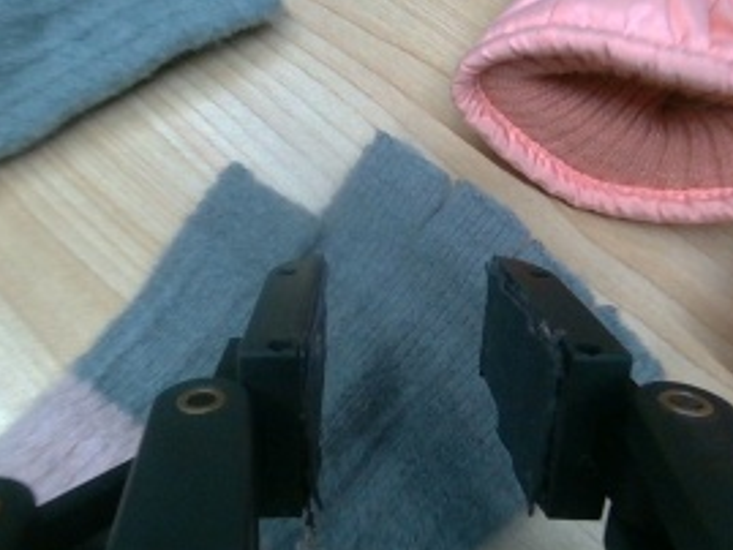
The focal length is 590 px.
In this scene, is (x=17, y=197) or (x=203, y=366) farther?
(x=17, y=197)

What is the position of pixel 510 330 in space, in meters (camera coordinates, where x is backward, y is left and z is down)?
(-0.087, -0.021, 0.008)

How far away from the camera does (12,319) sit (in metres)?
0.146

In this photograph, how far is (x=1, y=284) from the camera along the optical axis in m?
0.150

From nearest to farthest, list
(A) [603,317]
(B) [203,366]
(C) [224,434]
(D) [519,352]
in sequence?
(C) [224,434] → (D) [519,352] → (B) [203,366] → (A) [603,317]

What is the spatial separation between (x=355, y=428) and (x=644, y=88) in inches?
4.45

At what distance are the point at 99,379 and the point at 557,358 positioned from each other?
107 mm

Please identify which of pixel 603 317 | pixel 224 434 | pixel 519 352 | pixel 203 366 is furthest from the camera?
pixel 603 317

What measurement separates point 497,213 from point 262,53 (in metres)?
0.091

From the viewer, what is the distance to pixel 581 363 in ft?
0.232

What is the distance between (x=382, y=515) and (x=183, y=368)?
0.058 metres

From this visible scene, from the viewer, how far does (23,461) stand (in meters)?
0.124

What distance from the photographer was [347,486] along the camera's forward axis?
10.9 cm

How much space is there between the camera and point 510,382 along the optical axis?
0.086m

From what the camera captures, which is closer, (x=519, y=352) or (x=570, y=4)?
(x=519, y=352)

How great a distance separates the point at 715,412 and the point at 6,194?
17.1 centimetres

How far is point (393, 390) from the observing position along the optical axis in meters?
0.121

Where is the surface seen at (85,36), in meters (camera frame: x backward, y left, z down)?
(-0.169, 0.081, -0.069)

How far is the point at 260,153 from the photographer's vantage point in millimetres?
171

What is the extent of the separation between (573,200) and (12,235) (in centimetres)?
15.3

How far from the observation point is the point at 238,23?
0.173 m

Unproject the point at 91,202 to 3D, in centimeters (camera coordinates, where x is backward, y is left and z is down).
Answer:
(-16.1, 7.6, -2.0)
